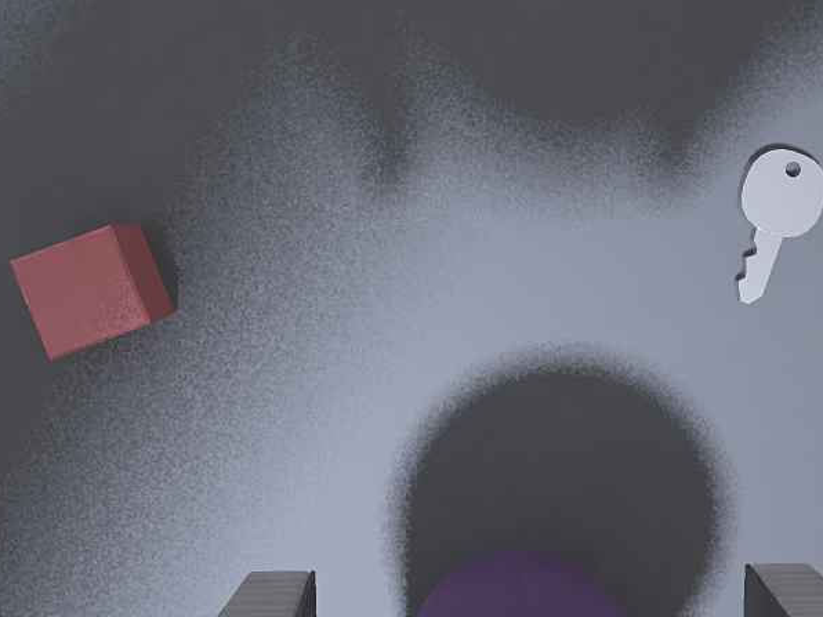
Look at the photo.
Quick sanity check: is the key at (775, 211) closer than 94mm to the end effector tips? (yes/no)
No.

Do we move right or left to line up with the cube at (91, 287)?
Left.

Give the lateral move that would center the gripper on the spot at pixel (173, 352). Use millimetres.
79mm left.

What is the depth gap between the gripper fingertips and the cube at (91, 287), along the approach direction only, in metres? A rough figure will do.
Around 0.10m.

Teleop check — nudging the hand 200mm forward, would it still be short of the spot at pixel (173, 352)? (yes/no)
No.

